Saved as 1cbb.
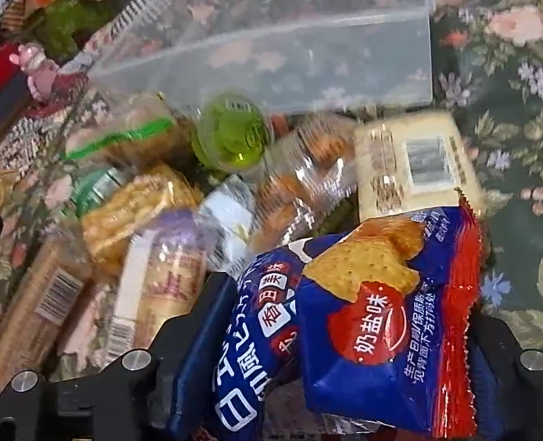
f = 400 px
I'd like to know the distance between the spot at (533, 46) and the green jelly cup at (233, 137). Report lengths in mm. 222 mm
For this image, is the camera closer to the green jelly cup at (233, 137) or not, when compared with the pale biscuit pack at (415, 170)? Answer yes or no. no
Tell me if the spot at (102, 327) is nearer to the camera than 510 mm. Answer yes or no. yes
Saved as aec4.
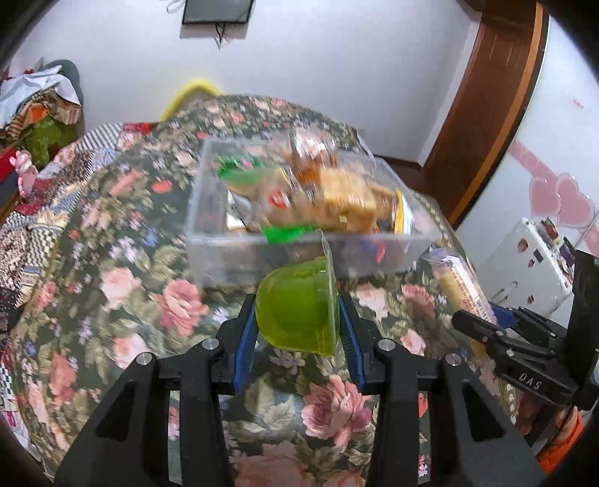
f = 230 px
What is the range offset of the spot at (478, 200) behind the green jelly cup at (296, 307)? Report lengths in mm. 925 mm
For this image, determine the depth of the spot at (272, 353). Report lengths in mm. 170 mm
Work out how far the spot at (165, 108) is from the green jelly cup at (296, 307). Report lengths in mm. 1614 mm
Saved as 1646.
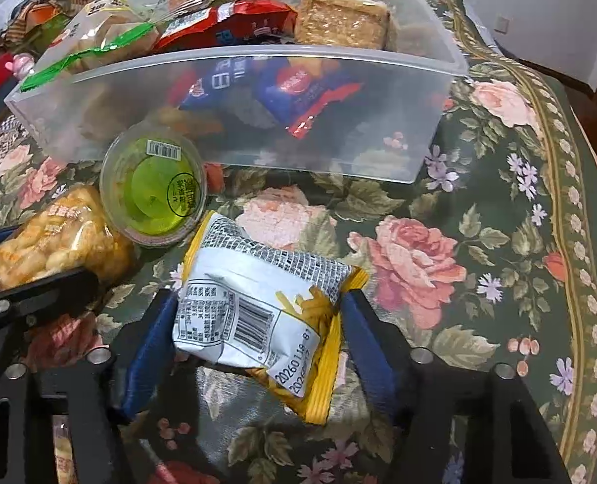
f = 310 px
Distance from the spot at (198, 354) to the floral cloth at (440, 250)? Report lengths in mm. 113 mm
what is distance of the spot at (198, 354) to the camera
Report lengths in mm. 91 mm
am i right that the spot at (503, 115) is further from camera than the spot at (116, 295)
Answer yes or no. yes
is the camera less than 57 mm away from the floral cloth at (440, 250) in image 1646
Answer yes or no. no
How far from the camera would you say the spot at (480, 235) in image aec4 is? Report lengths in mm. 1043 mm
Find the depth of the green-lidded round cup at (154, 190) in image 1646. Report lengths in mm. 129 mm
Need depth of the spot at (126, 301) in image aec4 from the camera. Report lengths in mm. 157 mm
